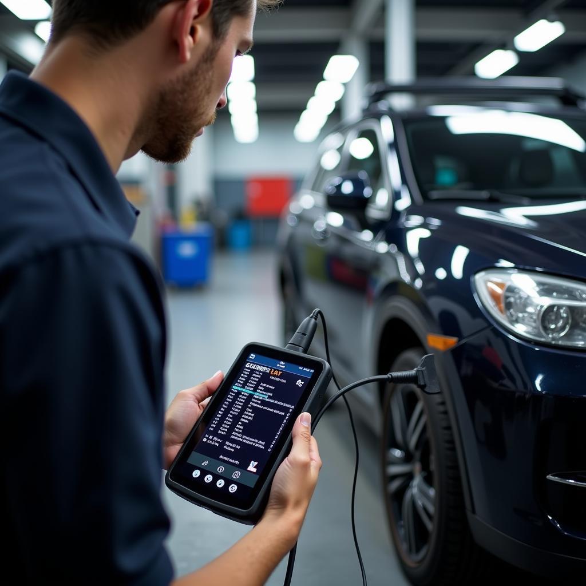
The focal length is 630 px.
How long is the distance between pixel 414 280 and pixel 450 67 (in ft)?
47.1

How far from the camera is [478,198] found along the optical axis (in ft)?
6.99

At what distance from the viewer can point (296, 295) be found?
370 cm

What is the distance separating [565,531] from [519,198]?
1196mm

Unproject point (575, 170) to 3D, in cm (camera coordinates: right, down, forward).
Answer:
(111, -48, 246)

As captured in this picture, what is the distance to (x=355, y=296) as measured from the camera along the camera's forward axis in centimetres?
246

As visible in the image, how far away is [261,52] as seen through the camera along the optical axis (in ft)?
41.6

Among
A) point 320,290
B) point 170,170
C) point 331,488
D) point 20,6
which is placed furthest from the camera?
point 170,170

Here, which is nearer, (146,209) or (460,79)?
(460,79)

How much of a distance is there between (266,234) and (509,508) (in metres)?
18.6

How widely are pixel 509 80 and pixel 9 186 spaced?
2874mm

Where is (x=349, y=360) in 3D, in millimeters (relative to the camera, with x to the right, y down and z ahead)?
(236, 284, 2635)

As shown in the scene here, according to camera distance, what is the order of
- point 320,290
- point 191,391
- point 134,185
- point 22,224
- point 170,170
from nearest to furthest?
point 22,224 < point 191,391 < point 320,290 < point 134,185 < point 170,170

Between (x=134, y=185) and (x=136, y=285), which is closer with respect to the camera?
(x=136, y=285)

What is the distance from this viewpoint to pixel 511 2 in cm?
993

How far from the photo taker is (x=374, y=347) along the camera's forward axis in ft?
7.11

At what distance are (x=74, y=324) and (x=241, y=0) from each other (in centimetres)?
55

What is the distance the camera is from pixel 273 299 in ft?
24.7

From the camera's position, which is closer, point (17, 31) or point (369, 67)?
point (17, 31)

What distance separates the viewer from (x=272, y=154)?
20.4 m

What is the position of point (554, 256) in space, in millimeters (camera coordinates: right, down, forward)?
(609, -85, 1468)

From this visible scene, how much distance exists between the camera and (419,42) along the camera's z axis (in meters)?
12.3

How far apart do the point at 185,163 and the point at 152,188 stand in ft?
15.3
